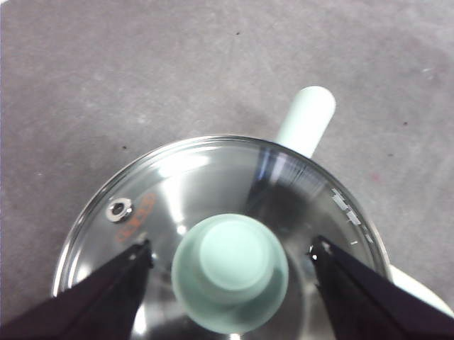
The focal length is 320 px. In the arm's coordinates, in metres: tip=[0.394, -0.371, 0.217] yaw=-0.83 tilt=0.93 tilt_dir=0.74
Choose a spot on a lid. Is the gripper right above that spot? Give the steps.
Lid: at (191, 180)
Spot straight below the gripper: (234, 247)
Gap right in the image ≈ -0.023 m
Gap up in the image ≈ 0.049 m
Image right, in the arm's axes = (cos(yaw), sin(yaw)) = (cos(-0.83), sin(-0.83)) = (0.675, -0.738)
Image up, in the arm's axes = (-sin(yaw), cos(yaw)) = (0.738, 0.675)
Move = gap right × image right + gap up × image up = -0.023 × (0.675, -0.738) + 0.049 × (0.738, 0.675) = (0.021, 0.050) m
Goal = tip + move = (0.394, -0.371) + (0.021, 0.050) = (0.415, -0.321) m
Distance to move = √(0.021² + 0.050²) = 0.054 m
Lined up (within 0.02 m)? 0.054 ≥ 0.02, so no
